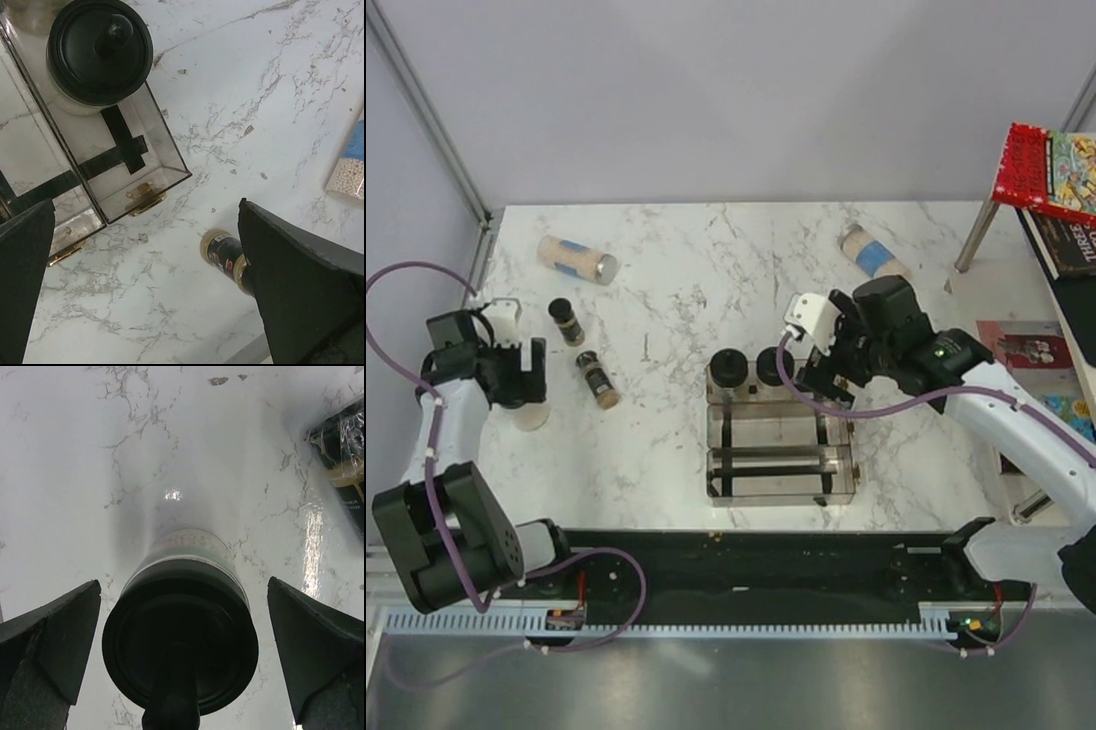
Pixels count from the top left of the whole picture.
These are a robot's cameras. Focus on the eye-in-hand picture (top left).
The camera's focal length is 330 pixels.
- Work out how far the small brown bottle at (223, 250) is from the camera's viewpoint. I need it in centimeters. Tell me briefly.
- Close to 31.5 centimeters.
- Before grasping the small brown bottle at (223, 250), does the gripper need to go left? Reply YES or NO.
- NO
